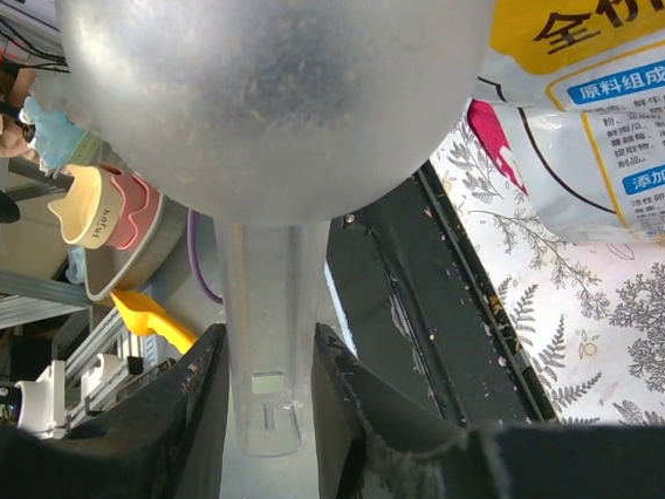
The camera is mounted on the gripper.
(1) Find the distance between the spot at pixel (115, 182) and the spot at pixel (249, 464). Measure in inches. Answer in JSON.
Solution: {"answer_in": 18.4}
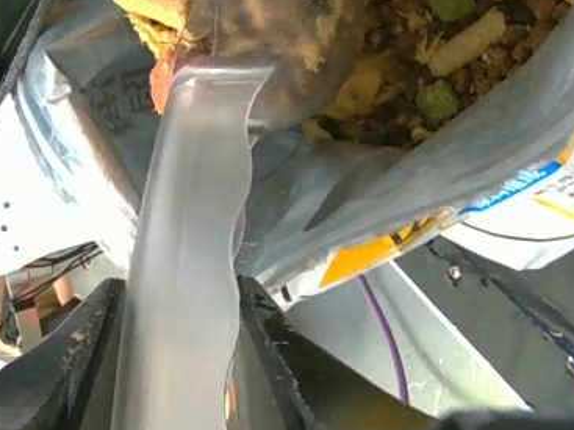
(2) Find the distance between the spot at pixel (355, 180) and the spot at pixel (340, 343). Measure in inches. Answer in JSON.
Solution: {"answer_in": 21.0}
